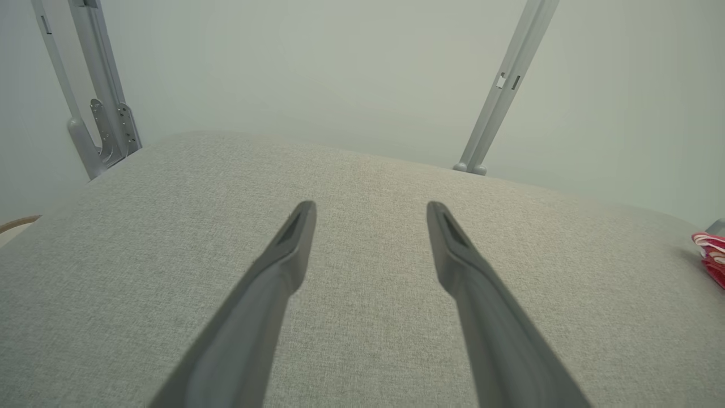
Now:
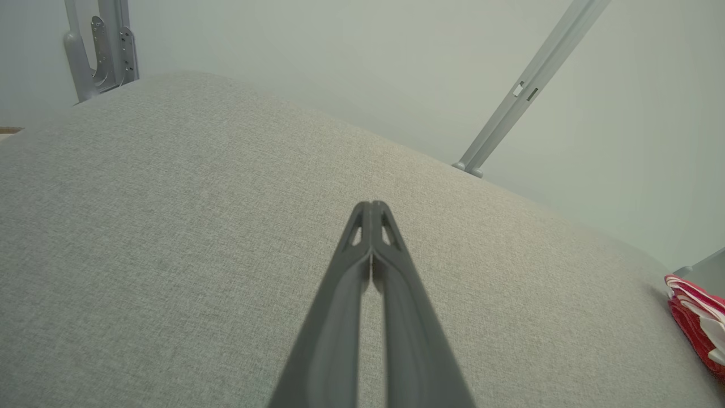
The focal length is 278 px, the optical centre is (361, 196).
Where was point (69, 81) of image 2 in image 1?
[78, 163]
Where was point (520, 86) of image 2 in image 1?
[502, 77]
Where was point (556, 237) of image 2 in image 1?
[568, 219]
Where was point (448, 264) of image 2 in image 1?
hidden
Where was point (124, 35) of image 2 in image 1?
[122, 110]
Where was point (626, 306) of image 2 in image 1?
[656, 275]
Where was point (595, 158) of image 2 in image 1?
[595, 130]
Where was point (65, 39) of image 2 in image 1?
[69, 126]
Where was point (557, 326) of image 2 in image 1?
[584, 310]
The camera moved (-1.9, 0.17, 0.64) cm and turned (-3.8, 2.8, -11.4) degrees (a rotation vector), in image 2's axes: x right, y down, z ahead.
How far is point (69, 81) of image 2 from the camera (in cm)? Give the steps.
In image 1: (78, 163)
Lens distortion: too large to triangulate
Depth ≈ 56.8 cm
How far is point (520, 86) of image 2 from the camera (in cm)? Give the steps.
In image 1: (502, 77)
Lens distortion: small
Corrected for the turn = (502, 77) rotated by (3.8, -2.8, 11.4) degrees = (511, 87)
Shift in x = 511 - 520 = -9 px, too small to triangulate
Depth ≈ 63.7 cm
